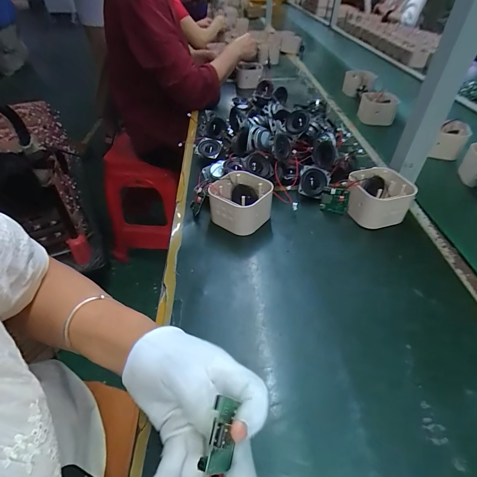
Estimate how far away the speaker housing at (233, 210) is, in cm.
50.7
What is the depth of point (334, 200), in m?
0.51
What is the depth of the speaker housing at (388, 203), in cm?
50.7
